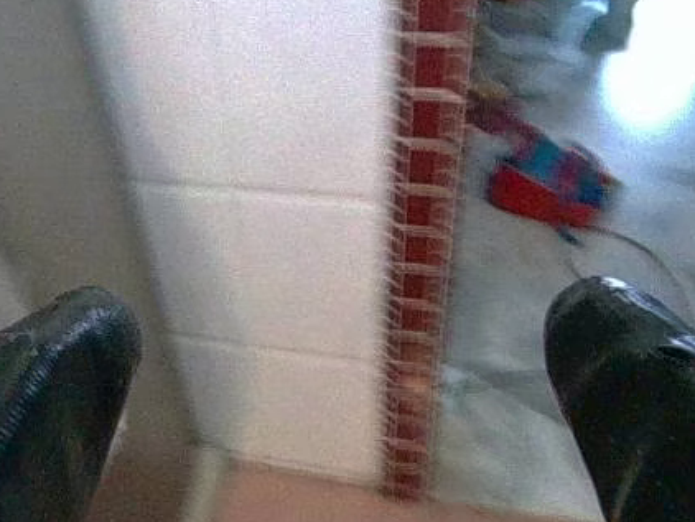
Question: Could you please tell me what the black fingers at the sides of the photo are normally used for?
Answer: They are normally used for gripping and holding objects.

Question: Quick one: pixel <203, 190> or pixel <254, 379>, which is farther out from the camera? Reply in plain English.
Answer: Pixel <254, 379> is further.

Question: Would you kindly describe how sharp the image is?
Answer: The image is blurry and grainy, with visible motion blur.

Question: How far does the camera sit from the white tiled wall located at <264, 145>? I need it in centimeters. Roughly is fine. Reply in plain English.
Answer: About 66cm from the camera.

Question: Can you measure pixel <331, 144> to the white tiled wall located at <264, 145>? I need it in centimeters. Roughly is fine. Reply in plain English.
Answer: It comes to 7cm.

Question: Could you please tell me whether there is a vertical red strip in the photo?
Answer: Yes, there is a vertical red strip with pale bands across it.

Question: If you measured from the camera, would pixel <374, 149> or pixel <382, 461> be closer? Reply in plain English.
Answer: That's pixel <374, 149>.

